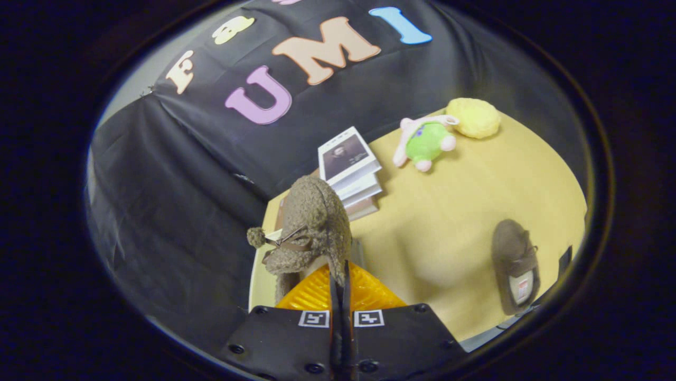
Which of the spot at [381, 120] or the desk at [449, 237] is the shorter distance from the camera?
the desk at [449, 237]
Which of the spot at [319, 277] or the spot at [313, 111] is the shorter distance from the camera?
the spot at [319, 277]
Which of the spot at [312, 108] or the spot at [373, 208] is the shorter distance from the camera?
the spot at [373, 208]
Which of the spot at [415, 164] or the spot at [376, 293] is the shorter distance from the camera?
the spot at [376, 293]
Distance, the spot at [381, 120] to the desk at [449, 237], in meters?
around 0.657 m
Kindly provide the distance between the spot at [373, 208] and the spot at [319, 277]. Measure in meters.
around 0.344 m
How far apart, point to point, are the spot at [312, 108] and the spot at [313, 111], in meters?
around 0.016 m
